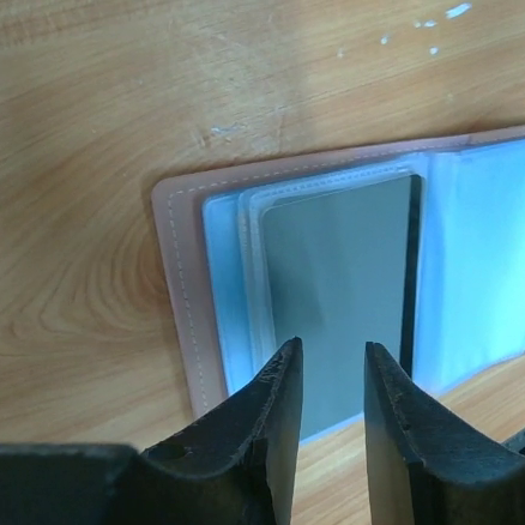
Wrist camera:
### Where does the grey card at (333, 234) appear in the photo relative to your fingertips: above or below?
above

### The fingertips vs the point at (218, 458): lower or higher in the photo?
higher

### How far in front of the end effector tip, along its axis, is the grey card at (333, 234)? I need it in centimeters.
2.5

